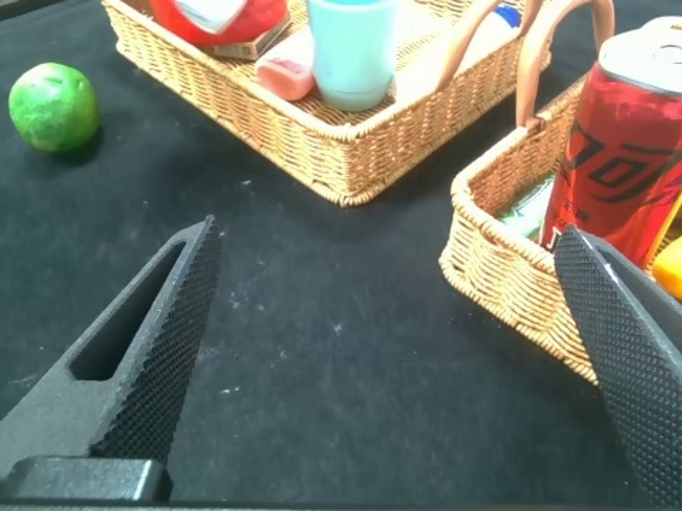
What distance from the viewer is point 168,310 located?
0.301ft

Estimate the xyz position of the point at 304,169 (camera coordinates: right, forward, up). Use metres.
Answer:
(-0.028, 0.363, 0.067)

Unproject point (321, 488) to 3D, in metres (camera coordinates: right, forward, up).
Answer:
(-0.009, 0.228, -0.117)

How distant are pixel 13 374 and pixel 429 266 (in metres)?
0.269

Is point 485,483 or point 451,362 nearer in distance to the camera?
point 485,483

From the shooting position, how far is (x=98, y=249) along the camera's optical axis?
1.123ft

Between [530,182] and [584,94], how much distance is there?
15.3cm

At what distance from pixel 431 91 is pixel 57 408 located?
317 millimetres

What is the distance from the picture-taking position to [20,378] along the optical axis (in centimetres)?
27.9

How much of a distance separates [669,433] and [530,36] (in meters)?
0.264

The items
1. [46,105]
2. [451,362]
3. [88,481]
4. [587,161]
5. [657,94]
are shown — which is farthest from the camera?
[46,105]

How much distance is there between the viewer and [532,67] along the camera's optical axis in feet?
0.917

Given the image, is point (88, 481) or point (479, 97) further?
point (479, 97)

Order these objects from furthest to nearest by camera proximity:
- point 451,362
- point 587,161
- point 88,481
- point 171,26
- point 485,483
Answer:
point 171,26
point 451,362
point 485,483
point 587,161
point 88,481

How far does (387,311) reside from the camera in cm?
29.3

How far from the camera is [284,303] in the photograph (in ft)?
0.991

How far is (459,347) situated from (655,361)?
197mm

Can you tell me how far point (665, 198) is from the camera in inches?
7.66

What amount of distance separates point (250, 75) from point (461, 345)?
13.80 inches

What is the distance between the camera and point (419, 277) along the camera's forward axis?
0.308 meters

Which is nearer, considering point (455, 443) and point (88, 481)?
point (88, 481)

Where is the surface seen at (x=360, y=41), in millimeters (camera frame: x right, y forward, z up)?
(15, 362, 167)

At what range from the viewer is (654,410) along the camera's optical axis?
0.080m
